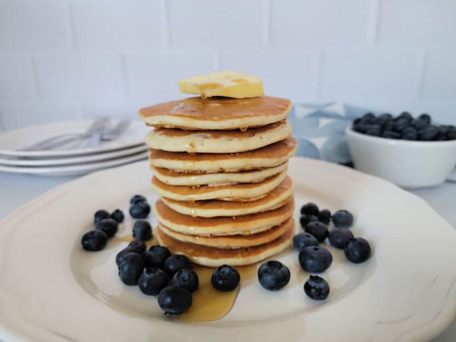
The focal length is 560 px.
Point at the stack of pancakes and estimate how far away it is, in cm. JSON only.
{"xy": [222, 177], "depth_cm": 27.9}
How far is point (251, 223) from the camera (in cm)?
28.6
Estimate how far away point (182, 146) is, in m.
0.276
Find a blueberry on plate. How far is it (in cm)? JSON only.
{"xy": [315, 259], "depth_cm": 27.6}
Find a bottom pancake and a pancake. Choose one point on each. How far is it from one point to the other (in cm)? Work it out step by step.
Bottom pancake: pixel (226, 254), depth: about 28.7 cm
Pancake: pixel (216, 112), depth: about 27.8 cm
Gap across the image: about 7.2 cm
Depth gap = 28.7 - 27.8 = 0.9 cm
Distance = sqrt(gap across the image^2 + depth gap^2) = sqrt(7.2^2 + 0.9^2) = 7.3 cm
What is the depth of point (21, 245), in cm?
27.8
